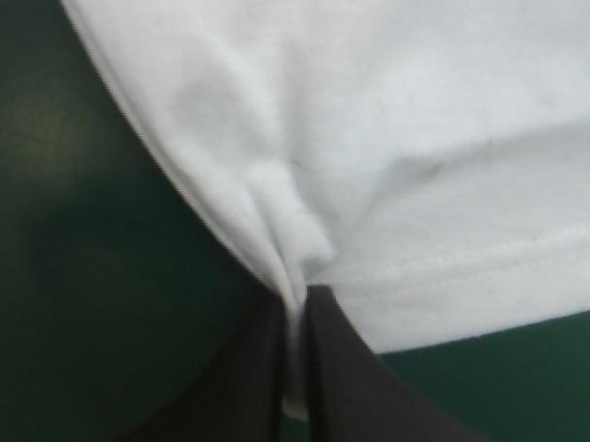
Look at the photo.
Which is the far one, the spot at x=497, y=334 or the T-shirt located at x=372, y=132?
spot at x=497, y=334
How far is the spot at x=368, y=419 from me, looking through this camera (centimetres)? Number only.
6.7
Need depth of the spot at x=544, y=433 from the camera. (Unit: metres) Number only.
0.144
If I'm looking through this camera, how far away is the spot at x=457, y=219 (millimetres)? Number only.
115
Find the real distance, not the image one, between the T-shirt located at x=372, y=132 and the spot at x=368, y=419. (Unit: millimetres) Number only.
61
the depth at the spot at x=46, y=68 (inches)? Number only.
3.6
